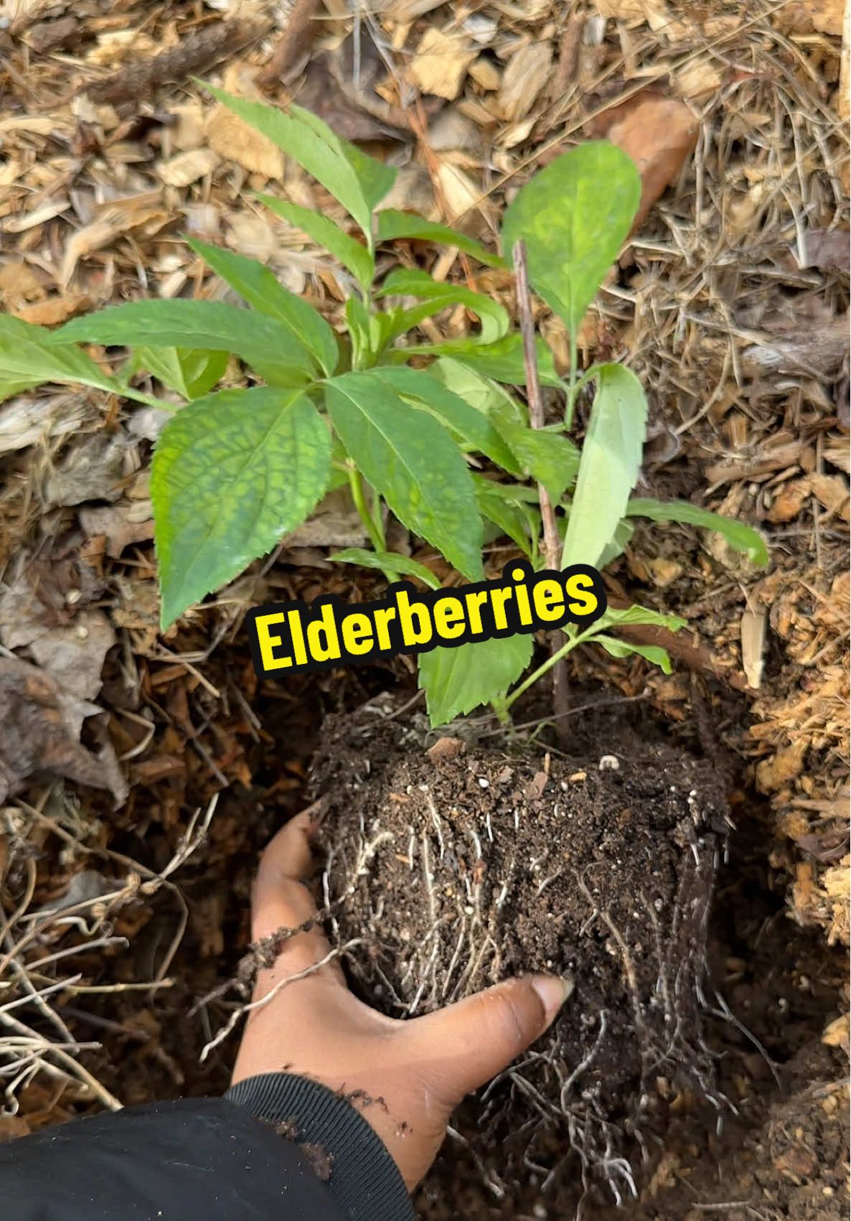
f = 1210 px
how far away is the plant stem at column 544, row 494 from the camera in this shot 37 centimetres
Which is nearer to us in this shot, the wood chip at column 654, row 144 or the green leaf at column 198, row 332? The green leaf
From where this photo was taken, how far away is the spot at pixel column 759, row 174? 46 centimetres
